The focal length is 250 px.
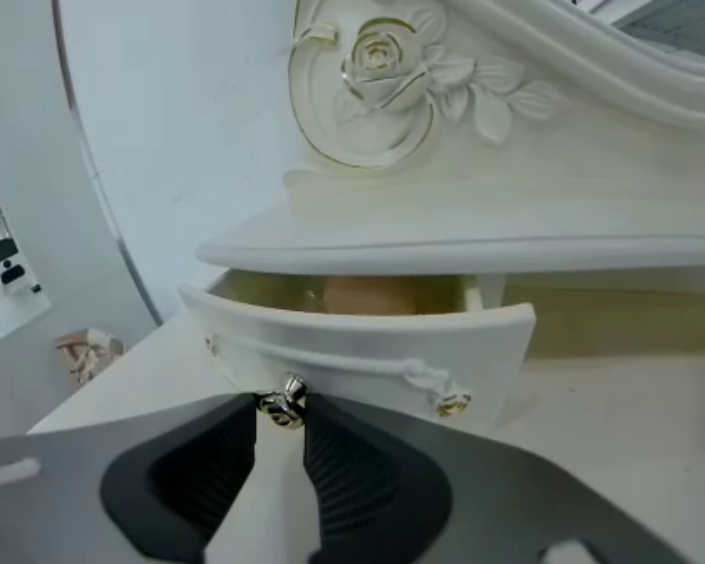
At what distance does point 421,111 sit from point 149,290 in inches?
32.21

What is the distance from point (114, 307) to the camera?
0.537 m

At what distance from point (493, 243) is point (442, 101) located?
6.25 inches

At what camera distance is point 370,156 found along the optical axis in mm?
223

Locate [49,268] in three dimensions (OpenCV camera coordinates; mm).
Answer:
(-757, -33, 354)

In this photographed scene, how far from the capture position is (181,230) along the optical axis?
0.434m

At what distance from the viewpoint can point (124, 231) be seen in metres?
0.525

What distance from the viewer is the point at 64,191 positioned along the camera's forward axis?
372 millimetres

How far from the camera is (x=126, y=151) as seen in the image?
1.238ft

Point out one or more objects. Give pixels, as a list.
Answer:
- small drawer [369,348]

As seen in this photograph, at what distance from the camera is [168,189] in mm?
393

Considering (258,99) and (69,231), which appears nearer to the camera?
(258,99)

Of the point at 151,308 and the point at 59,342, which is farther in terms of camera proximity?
the point at 151,308

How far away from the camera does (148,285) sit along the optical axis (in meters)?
0.607

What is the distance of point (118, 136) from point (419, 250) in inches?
26.67

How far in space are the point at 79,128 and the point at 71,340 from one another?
614 mm

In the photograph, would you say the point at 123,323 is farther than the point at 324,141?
Yes

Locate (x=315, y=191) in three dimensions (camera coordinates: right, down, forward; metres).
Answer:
(-0.036, -0.095, 0.257)
